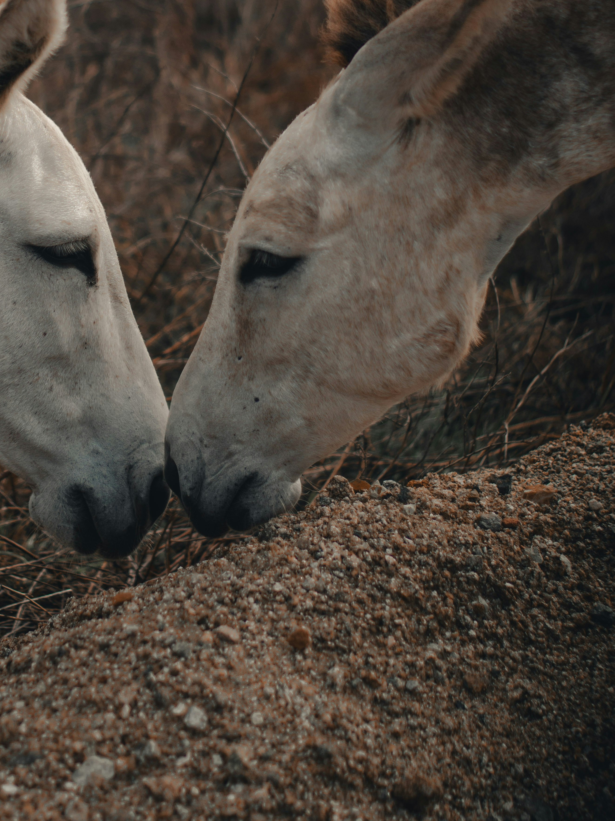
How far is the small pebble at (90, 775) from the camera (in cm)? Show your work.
Opposite edges: (71, 774), (114, 774)
Physical span ≈ 3.5 cm
Span in pixels = 114 − 71 = 43 px
Focal length ≈ 4850 px
Distance from the camera = focal length × physical span / span in pixels = 4850 × 3.5 / 43 = 394.8 cm
